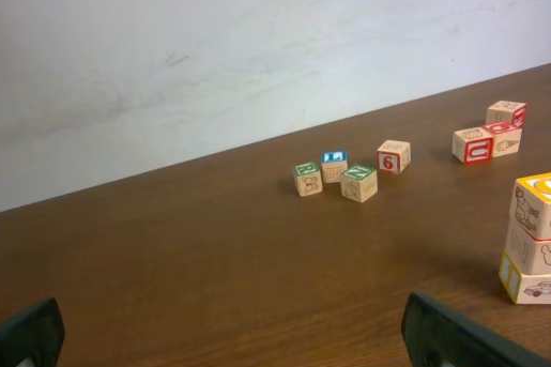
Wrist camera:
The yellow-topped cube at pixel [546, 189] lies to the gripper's right.
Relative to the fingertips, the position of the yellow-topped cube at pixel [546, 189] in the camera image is higher.
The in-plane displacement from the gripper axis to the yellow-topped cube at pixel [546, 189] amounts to 19.9 centimetres right and 2.4 centimetres down.
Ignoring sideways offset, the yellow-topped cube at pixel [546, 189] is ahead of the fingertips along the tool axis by 12.7 centimetres.
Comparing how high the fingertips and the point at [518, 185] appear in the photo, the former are lower.
